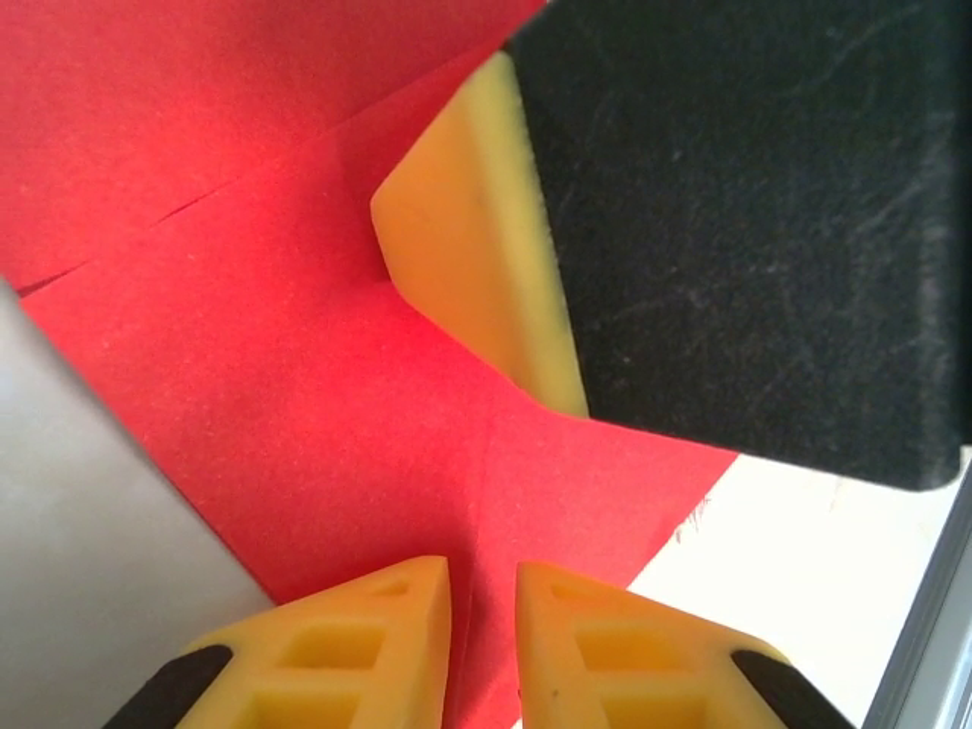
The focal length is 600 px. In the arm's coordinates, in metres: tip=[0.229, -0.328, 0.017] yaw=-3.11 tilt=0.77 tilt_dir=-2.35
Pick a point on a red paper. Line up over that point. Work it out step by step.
Red paper: at (336, 436)
Where the gripper would land: (462, 579)
Offset right in the image ≈ -0.022 m
Offset up in the image ≈ 0.024 m
Image right, in the arm's axes = (cos(yaw), sin(yaw)) = (cos(-3.11), sin(-3.11)) = (-1.000, -0.032)
Image up, in the arm's axes = (-sin(yaw), cos(yaw)) = (0.032, -1.000)
Move = offset right × image right + offset up × image up = -0.022 × (-1.000, -0.032) + 0.024 × (0.032, -1.000) = (0.023, -0.023) m
New position = tip + move = (0.229, -0.328) + (0.023, -0.023) = (0.252, -0.351) m
Length of the move = √(0.023² + (-0.023)²) = 0.033 m
Lined up already (within 0.02 m)? 0.033 ≥ 0.02, so no
